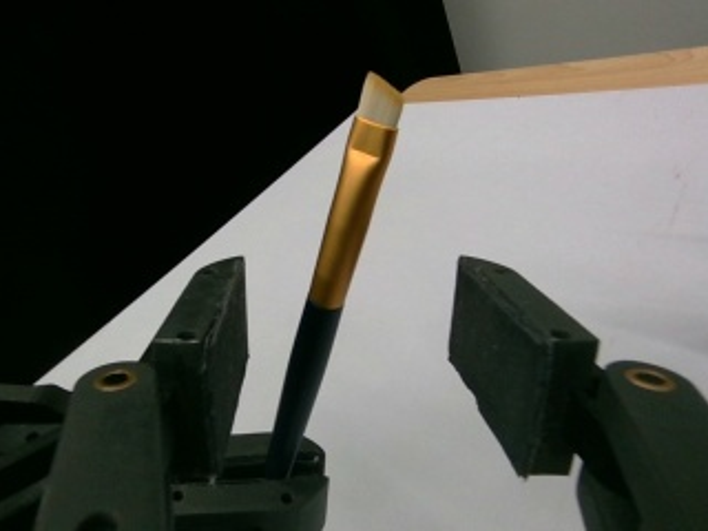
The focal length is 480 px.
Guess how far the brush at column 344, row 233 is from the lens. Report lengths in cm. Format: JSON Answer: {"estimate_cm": 8.1}
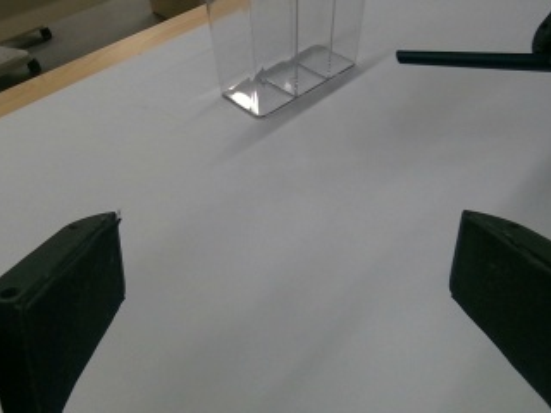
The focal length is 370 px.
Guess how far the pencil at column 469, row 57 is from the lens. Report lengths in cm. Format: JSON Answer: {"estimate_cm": 16.4}
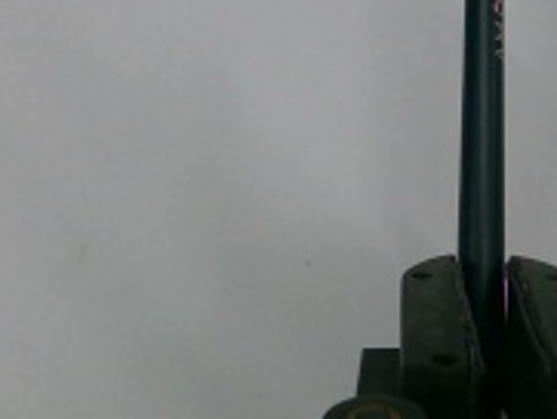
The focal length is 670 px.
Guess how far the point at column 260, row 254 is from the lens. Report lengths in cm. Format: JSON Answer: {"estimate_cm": 14.7}
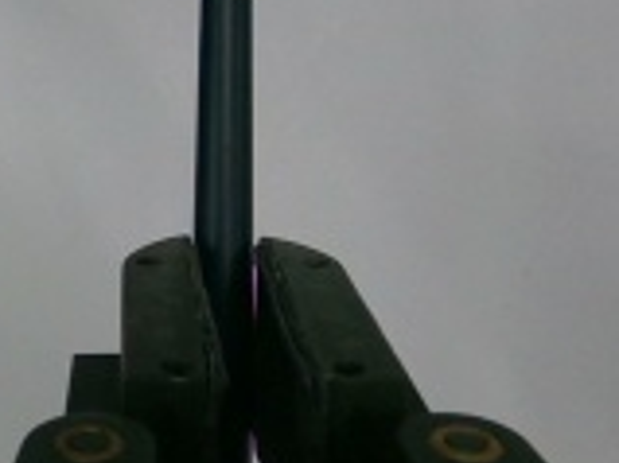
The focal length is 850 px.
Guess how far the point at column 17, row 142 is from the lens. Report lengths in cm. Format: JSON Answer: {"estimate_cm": 20.7}
